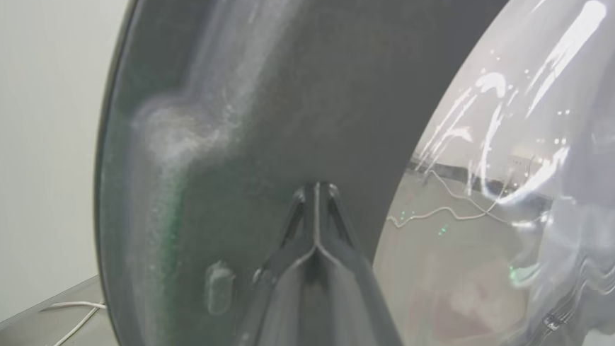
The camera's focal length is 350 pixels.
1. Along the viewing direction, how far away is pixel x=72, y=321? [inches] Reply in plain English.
Somewhere near 33 inches.
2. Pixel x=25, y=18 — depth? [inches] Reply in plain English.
It's roughly 22 inches from the lens.
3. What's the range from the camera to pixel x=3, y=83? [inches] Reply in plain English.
About 22 inches from the camera.
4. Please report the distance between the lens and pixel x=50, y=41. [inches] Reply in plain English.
It's about 23 inches away.
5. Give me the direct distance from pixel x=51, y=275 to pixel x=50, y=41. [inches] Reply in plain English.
Estimated: 19 inches.
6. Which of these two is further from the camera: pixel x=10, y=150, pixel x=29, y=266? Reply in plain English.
Pixel x=29, y=266.
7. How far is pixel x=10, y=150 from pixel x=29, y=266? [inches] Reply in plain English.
Close to 10 inches.
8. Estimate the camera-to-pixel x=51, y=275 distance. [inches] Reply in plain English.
About 30 inches from the camera.
